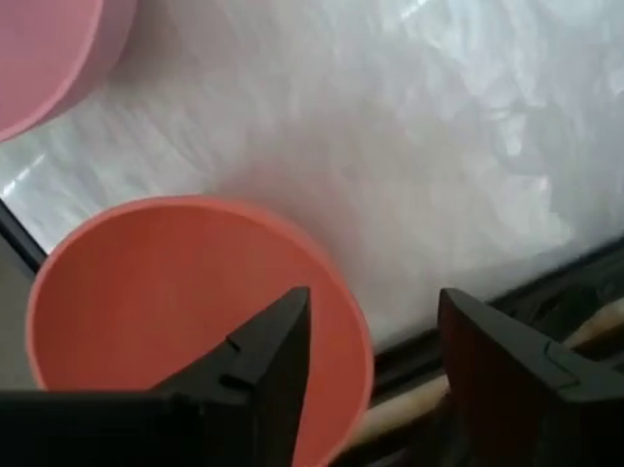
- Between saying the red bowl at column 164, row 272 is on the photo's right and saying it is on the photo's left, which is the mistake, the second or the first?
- the first
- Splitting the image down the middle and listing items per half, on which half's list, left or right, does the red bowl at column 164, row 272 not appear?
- right
